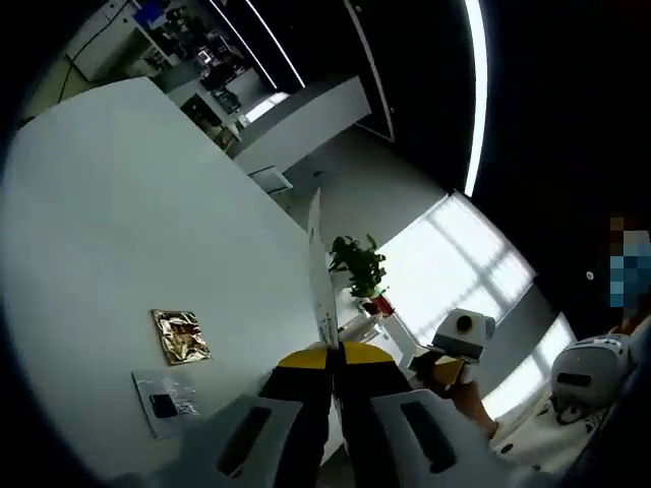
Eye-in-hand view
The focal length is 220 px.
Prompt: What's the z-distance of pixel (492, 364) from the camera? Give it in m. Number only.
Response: 1.67

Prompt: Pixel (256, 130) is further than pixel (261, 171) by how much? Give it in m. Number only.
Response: 1.36

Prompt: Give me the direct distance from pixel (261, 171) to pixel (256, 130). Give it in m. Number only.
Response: 1.86

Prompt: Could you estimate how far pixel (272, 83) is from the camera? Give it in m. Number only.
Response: 4.17

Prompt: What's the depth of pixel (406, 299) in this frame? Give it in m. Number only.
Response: 2.47

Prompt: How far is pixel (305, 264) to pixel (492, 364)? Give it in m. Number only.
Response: 2.52

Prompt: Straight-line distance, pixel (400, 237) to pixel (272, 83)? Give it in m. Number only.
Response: 4.80

